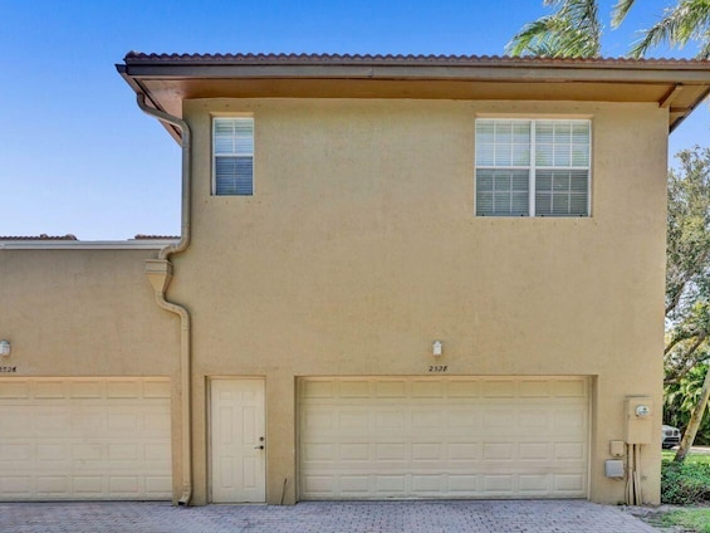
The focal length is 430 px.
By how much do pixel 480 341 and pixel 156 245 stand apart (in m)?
5.87

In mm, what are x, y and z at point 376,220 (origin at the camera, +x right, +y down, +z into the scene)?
(376, -796, 7389)

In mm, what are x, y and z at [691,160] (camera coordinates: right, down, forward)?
(8994, -2835, 11035)

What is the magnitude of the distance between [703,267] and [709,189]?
2080mm

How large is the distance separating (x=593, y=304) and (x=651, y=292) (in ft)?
3.44

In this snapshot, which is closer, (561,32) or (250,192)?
(250,192)

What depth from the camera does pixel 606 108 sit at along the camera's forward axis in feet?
24.0

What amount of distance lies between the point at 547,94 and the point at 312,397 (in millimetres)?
6697

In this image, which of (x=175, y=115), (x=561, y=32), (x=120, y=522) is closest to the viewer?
(x=120, y=522)

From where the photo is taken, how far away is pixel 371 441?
7.53m

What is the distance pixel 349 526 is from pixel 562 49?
13.7 metres

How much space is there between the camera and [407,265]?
7332 millimetres

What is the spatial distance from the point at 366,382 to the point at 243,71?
5613 millimetres

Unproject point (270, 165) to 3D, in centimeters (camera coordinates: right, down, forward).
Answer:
(-146, -176, 749)

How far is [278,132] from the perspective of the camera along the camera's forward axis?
750cm

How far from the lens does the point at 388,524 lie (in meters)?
6.47

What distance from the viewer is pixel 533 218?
7.31m

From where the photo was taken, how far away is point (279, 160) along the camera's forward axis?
748 cm

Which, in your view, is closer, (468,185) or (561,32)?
(468,185)

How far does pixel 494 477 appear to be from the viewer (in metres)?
7.43

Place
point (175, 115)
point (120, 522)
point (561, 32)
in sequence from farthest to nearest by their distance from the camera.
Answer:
1. point (561, 32)
2. point (175, 115)
3. point (120, 522)

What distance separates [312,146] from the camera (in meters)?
7.47

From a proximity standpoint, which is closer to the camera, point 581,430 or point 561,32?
point 581,430
